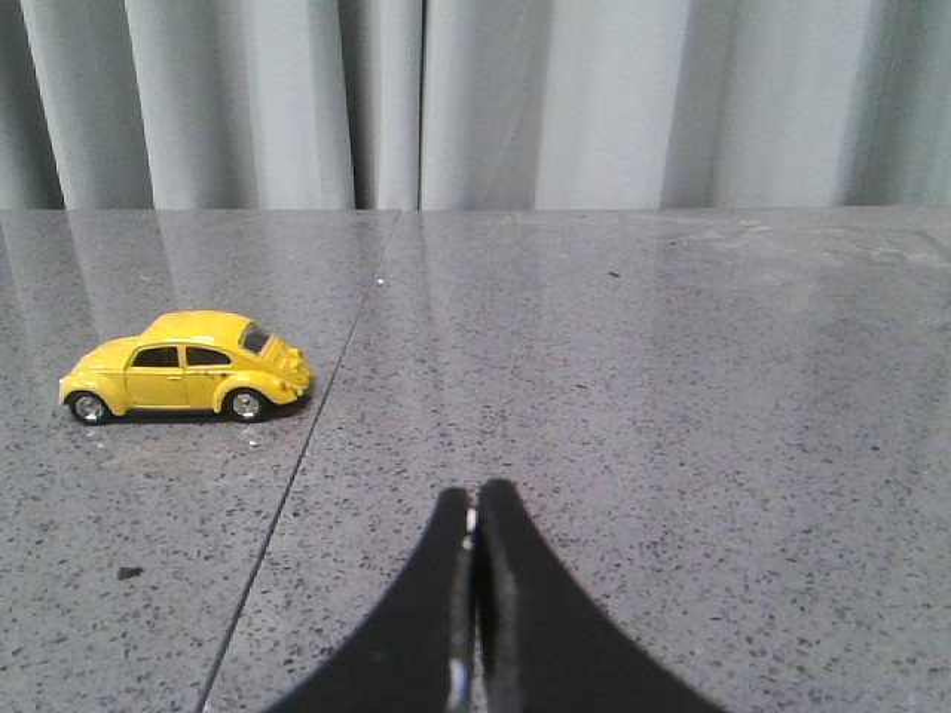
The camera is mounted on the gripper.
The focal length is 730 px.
<question>How far must the jaws travel forward to reach the level of the yellow beetle?</question>
<answer>19.6 cm.</answer>
<question>Can you confirm the yellow beetle lies to the right of the end effector?</question>
<answer>No.</answer>
